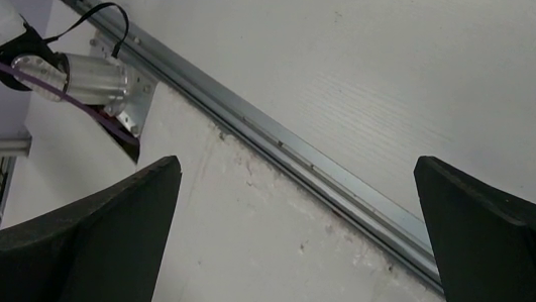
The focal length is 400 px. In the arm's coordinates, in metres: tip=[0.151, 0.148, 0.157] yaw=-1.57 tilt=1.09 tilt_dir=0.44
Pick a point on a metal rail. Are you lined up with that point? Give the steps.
Metal rail: at (388, 223)
Where the gripper would land if lowered straight down: (451, 154)
Error right in the picture ≈ -0.051 m
Error up in the picture ≈ -0.054 m
Picture right, in the arm's axes = (cos(yaw), sin(yaw)) = (cos(-1.57), sin(-1.57)) = (0.001, -1.000)
Picture up, in the arm's axes = (-sin(yaw), cos(yaw)) = (1.000, 0.001)
Move = error right × picture right + error up × picture up = -0.051 × (0.001, -1.000) + (-0.054) × (1.000, 0.001) = (-0.054, 0.051) m
New position = tip + move = (0.151, 0.148) + (-0.054, 0.051) = (0.097, 0.199) m
Distance to move = √((-0.054)² + 0.051²) = 0.074 m
Lined up (within 0.02 m)? 0.074 ≥ 0.02, so no
